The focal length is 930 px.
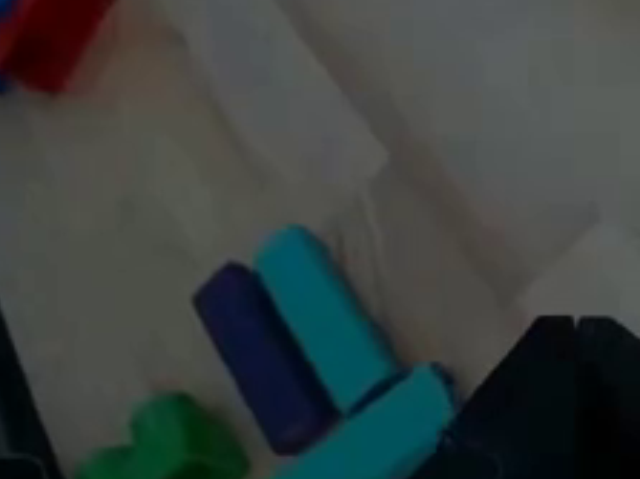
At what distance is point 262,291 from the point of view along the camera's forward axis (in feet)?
1.196

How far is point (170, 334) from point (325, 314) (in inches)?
3.53

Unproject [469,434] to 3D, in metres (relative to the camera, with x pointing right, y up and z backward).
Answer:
(0.012, -0.016, -0.074)

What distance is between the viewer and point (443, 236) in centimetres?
33.7

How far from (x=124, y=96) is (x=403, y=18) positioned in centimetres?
15.5

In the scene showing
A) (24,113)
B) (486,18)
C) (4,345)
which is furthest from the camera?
(24,113)

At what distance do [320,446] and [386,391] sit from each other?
0.096 feet

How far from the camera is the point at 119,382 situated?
41.4 cm

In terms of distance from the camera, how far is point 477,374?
314 millimetres

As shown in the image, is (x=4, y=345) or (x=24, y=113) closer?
(x=4, y=345)

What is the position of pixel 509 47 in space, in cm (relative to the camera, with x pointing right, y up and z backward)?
(7.2, 7.2, -34.0)

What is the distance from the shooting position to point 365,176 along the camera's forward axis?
14.38 inches

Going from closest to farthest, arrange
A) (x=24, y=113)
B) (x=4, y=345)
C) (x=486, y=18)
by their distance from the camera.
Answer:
1. (x=486, y=18)
2. (x=4, y=345)
3. (x=24, y=113)

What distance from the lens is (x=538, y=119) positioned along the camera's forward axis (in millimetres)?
325

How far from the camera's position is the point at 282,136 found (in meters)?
0.397

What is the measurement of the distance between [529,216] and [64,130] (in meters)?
0.260

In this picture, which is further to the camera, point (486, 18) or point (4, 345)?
point (4, 345)

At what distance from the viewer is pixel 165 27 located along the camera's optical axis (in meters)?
0.461

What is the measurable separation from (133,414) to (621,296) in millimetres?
211

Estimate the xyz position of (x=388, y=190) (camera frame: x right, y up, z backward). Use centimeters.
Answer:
(2.8, 1.9, -35.7)

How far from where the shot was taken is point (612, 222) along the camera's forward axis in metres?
0.298

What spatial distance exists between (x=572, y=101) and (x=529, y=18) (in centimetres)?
4.1
